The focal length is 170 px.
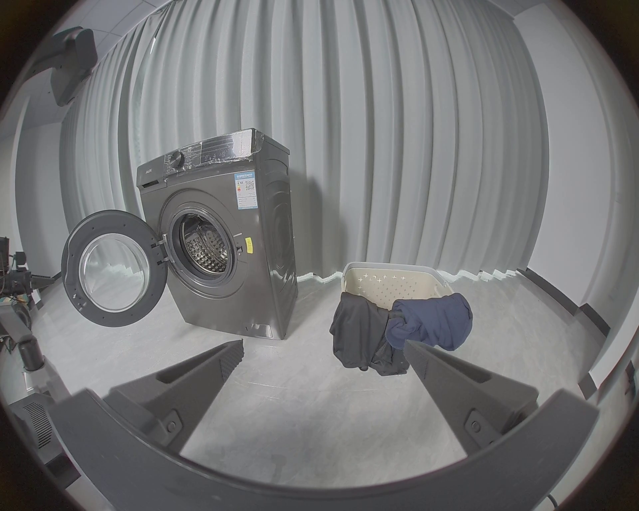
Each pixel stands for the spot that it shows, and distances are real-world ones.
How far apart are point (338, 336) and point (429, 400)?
17.58 inches

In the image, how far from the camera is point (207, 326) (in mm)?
768

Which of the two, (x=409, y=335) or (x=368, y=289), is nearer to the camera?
(x=409, y=335)

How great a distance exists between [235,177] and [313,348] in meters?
0.736

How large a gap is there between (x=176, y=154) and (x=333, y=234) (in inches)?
36.83

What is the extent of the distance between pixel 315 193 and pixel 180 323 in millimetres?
1130

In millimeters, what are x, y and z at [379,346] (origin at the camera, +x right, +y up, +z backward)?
(186, -285, -485)

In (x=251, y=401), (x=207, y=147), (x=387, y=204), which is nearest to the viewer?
(x=207, y=147)

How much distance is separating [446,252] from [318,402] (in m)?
1.309

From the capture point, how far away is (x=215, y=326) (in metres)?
0.755

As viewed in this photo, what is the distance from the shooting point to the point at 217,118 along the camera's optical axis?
830 millimetres

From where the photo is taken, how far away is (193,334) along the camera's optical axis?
748mm

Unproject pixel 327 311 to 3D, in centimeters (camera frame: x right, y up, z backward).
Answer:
(4.2, -31.8, -94.4)

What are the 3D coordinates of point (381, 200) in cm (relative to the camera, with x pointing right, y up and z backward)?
(38.4, 34.5, -102.1)

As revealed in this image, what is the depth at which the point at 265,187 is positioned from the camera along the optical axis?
52.8 cm

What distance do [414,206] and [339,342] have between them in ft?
3.111

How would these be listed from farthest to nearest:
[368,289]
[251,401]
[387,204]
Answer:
[387,204]
[368,289]
[251,401]

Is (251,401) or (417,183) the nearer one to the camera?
(251,401)

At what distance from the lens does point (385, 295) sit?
74.0 centimetres

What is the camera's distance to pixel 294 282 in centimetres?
97.0

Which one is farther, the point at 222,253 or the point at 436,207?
the point at 436,207

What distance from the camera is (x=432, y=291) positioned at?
62.2 cm

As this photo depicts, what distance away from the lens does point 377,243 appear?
1137mm
